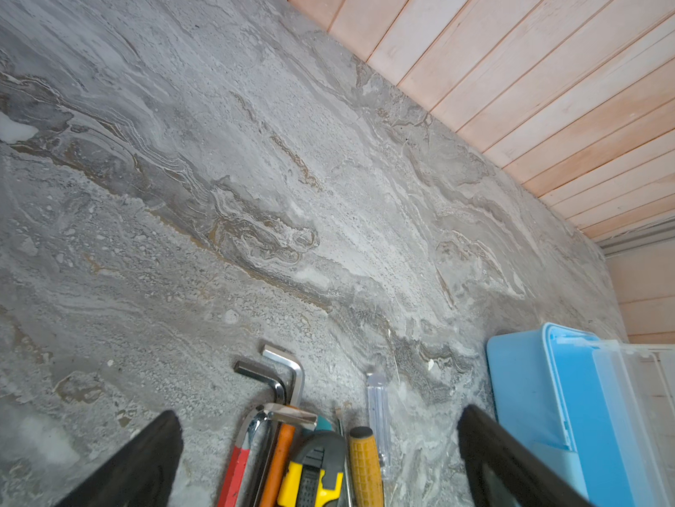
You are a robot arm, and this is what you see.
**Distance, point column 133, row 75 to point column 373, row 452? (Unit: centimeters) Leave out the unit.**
34.6

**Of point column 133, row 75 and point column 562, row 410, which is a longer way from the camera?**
point column 562, row 410

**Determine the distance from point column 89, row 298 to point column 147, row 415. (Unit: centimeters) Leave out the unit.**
7.8

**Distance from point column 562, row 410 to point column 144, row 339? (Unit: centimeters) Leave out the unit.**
37.2

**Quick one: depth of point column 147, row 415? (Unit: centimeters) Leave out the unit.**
16.7

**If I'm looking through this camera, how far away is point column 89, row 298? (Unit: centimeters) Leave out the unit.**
16.9

